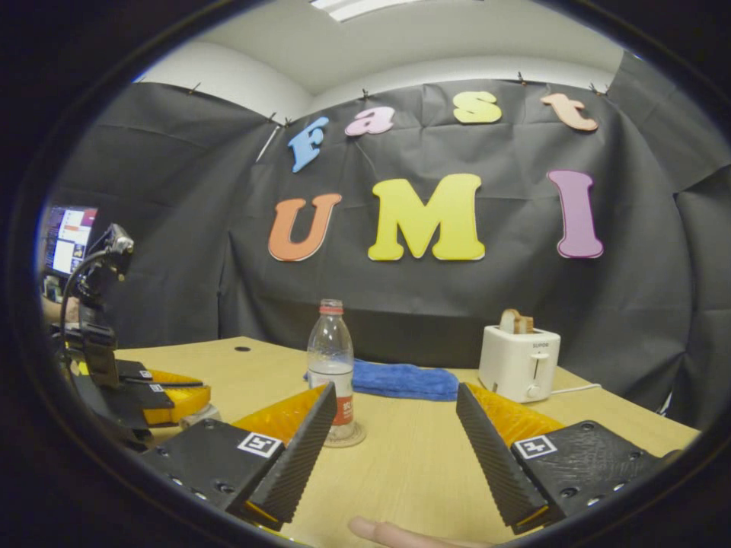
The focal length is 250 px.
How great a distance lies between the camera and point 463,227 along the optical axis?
2.246ft

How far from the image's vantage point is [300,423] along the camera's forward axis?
91mm

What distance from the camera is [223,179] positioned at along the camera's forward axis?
1.275 m

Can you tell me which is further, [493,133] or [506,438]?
[493,133]

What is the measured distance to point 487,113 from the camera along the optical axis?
28.56 inches

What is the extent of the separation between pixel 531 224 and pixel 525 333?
361mm

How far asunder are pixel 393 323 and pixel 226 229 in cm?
119.3

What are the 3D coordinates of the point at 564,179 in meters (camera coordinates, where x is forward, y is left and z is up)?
(0.505, -0.580, 0.336)

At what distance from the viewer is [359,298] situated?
81.8 centimetres

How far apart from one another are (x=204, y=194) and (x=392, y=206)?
3.839ft

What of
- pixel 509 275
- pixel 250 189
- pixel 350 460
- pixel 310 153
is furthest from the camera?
pixel 250 189

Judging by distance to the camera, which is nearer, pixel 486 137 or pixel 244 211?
pixel 486 137

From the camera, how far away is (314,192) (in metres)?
1.059

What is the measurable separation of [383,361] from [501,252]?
21.21 inches

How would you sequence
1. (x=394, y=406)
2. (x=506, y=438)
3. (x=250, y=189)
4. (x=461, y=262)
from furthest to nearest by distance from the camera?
1. (x=250, y=189)
2. (x=461, y=262)
3. (x=394, y=406)
4. (x=506, y=438)

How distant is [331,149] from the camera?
1.085m

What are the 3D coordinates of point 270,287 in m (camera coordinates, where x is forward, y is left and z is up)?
(1.045, 0.426, -0.064)

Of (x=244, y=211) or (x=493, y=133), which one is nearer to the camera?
(x=493, y=133)

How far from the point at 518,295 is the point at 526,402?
0.340 metres

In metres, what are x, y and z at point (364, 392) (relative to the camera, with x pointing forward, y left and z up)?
(0.465, 0.010, -0.281)

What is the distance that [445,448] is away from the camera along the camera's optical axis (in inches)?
9.79

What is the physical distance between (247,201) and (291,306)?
86.9cm

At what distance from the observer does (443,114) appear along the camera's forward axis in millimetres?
824
